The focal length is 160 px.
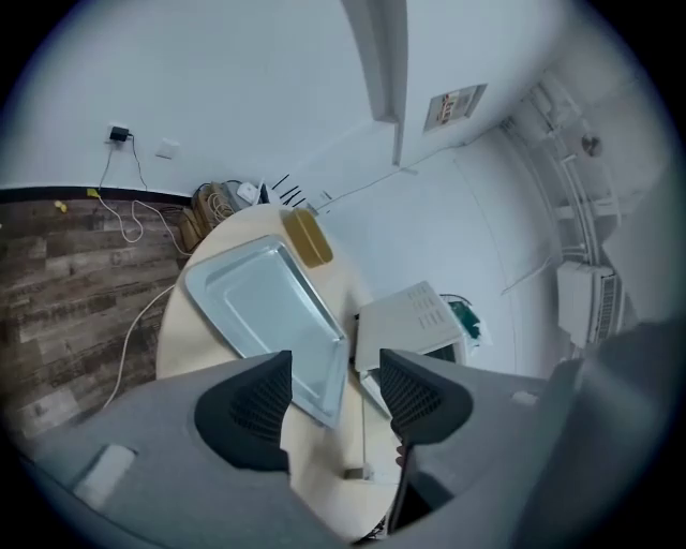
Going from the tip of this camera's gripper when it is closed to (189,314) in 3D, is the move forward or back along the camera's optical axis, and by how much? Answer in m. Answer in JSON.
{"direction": "forward", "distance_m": 0.020}

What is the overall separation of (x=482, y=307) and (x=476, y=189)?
1355mm

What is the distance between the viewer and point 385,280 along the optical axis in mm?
1743

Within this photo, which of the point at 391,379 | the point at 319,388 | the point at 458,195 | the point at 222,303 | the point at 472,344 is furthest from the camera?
the point at 458,195

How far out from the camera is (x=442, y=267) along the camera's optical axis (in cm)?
157.6

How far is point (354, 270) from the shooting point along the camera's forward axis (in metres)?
0.813

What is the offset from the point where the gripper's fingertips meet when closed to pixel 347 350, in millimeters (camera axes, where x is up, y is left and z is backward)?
(-131, -15, -247)

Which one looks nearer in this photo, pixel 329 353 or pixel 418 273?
pixel 329 353

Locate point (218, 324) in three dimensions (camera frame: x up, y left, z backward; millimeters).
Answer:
(-55, 126, -143)

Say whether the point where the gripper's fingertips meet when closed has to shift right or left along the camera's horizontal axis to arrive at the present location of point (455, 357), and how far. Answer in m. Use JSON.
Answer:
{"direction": "right", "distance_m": 0.265}

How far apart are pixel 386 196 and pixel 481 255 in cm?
125.5

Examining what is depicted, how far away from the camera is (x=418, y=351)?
293mm

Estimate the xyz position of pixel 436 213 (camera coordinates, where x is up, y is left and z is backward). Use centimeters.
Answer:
(61.3, -104.2, -150.1)

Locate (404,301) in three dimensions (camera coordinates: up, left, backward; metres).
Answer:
(-0.089, -0.196, -0.453)

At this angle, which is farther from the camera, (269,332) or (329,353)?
(329,353)

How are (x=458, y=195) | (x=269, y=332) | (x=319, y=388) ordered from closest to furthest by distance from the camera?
(x=269, y=332) < (x=319, y=388) < (x=458, y=195)

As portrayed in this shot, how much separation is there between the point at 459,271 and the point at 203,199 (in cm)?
230.2

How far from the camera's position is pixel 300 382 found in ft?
0.728

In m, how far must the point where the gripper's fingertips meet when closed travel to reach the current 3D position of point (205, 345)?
0.151

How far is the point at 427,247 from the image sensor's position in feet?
5.182

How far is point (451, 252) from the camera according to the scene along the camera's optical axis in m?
1.526

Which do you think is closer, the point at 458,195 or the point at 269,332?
the point at 269,332

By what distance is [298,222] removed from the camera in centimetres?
36.9

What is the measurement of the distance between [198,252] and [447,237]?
1.932 meters

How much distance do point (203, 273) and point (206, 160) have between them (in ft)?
3.115

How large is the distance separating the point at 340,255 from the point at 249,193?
28.11 inches

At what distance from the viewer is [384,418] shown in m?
0.392
